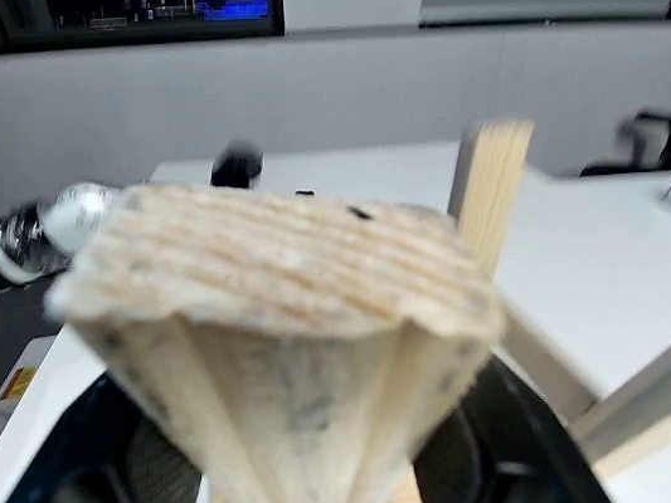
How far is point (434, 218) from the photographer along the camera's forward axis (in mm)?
66

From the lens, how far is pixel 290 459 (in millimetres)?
60

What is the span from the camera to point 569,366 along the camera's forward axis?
0.668 feet

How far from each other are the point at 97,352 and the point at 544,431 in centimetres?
6.8

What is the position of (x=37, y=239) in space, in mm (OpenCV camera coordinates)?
(-265, -11, 330)

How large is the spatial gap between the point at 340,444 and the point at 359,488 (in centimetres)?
1.7

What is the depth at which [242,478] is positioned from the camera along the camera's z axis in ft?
0.210

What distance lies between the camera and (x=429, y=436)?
2.79 inches

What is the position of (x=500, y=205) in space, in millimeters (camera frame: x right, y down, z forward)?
(101, -28, 242)

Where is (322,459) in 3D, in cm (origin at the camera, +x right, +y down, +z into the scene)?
(-0.2, 3.4, 6.0)

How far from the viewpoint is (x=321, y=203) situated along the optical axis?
0.212 feet

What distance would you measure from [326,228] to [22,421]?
0.392 m

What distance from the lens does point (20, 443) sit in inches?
11.52

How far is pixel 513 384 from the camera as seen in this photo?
0.066 metres

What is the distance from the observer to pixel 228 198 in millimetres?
62
